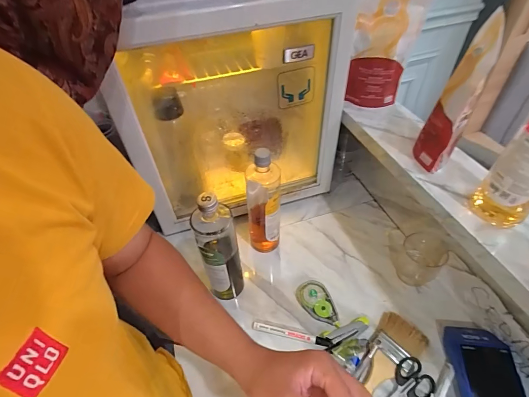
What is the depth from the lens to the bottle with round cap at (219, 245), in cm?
56.6
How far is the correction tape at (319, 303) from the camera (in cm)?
62.6
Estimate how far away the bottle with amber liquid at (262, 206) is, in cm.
65.6
